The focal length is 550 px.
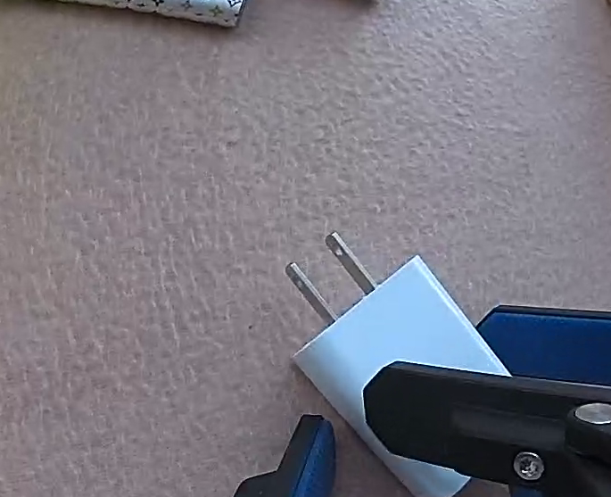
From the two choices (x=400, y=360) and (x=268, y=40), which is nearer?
(x=400, y=360)

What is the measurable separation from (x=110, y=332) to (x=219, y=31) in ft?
0.308

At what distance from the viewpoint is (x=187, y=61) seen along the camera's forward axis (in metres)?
0.153

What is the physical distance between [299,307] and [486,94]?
0.333ft

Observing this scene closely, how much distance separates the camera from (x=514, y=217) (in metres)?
0.162

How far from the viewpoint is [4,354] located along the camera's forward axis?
115 mm

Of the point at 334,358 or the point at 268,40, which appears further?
the point at 268,40

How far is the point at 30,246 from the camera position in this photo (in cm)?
12.5

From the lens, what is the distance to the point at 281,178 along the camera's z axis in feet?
0.481

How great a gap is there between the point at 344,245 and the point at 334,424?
0.150 ft

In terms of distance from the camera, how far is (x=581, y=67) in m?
0.198

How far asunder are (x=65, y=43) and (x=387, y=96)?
0.101m

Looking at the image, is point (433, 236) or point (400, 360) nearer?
point (400, 360)

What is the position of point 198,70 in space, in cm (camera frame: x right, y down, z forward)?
(-3.3, -5.1, 15.2)

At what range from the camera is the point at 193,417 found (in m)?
0.121

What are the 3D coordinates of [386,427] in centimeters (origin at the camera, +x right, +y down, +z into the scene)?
(1.5, 3.4, 10.0)

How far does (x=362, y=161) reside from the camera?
0.155 meters
